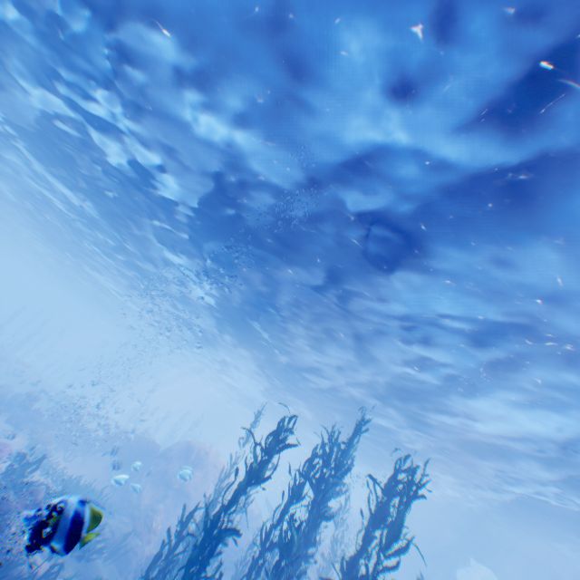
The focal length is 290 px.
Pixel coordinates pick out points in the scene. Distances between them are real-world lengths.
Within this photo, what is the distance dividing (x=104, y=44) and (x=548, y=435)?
21.3 meters

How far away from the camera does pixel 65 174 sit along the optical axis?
16672mm

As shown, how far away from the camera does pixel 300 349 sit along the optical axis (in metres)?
18.5

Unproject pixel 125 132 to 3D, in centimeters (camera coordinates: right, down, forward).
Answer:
(-637, -609, 1123)

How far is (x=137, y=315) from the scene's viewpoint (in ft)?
122

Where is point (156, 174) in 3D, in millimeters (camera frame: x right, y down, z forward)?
(-5643, -4878, 12242)

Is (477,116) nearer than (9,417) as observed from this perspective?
Yes

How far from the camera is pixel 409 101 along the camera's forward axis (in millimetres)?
5949

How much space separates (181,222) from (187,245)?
1.74m

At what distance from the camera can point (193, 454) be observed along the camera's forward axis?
69.1 feet

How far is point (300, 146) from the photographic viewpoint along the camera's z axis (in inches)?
312

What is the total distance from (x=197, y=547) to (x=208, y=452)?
1714cm

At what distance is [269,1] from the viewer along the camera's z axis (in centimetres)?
587

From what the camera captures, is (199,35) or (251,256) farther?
(251,256)

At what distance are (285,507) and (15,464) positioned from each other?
10869 millimetres

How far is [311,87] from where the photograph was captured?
668 centimetres

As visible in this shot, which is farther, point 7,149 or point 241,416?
point 241,416

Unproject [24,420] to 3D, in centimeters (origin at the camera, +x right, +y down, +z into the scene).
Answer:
(-1805, 886, 1975)

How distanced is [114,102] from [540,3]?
1185cm

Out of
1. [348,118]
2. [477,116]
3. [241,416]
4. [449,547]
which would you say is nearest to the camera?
[477,116]

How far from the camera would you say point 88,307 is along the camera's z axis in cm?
5528

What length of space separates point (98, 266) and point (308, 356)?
23.4 meters

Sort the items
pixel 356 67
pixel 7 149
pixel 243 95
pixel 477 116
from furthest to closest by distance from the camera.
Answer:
1. pixel 7 149
2. pixel 243 95
3. pixel 356 67
4. pixel 477 116
